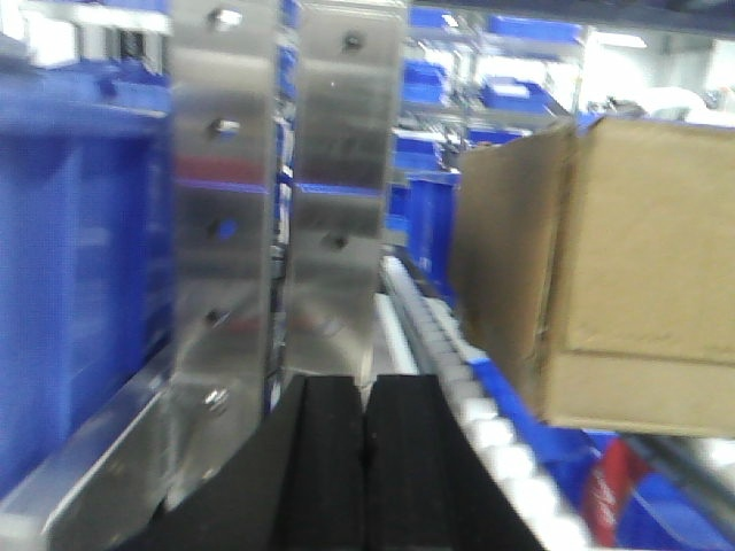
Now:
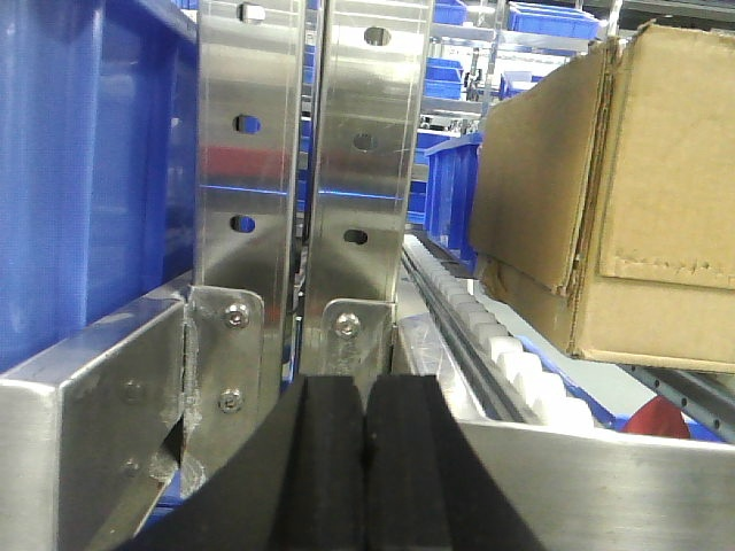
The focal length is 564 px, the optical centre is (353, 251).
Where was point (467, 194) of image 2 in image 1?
[446, 227]
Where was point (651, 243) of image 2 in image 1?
[612, 318]
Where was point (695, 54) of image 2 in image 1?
[649, 141]
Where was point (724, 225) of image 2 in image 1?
[680, 300]
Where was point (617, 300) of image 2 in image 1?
[581, 370]
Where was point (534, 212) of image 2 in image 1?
[505, 273]
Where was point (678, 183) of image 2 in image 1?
[635, 261]
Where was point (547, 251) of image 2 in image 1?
[516, 316]
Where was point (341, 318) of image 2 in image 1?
hidden
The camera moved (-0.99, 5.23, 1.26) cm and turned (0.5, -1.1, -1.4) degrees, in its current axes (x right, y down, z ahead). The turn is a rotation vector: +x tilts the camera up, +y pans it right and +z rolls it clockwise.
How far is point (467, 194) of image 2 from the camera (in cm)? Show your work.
In image 1: (446, 227)
Lens distortion: small
Without the rotation = (446, 227) rotated by (-0.5, 1.1, 1.4) degrees = (458, 234)
Shift in y = 234 - 194 = 40 px
Pixels from centre = 234 - 251 = -17 px
Depth = (focal length · move down - pixels from centre · move ahead) / shift = (564 · 5.23 - (-17) · 1.26) / 40 = (2949.72 - (-21.42)) / 40 = 2971.14 / 40 = 74.3 cm
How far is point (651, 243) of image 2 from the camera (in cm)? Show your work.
In image 1: (612, 318)
Lens distortion: small
Without the rotation = (612, 318) rotated by (-0.5, 1.1, 1.4) degrees = (624, 330)
Shift in y = 330 - 243 = 87 px
Pixels from centre = 330 - 251 = 79 px
Depth = (focal length · move down - pixels from centre · move ahead) / shift = (564 · 5.23 - 79 · 1.26) / 87 = (2949.72 - 99.54) / 87 = 2850.18 / 87 = 32.8 cm
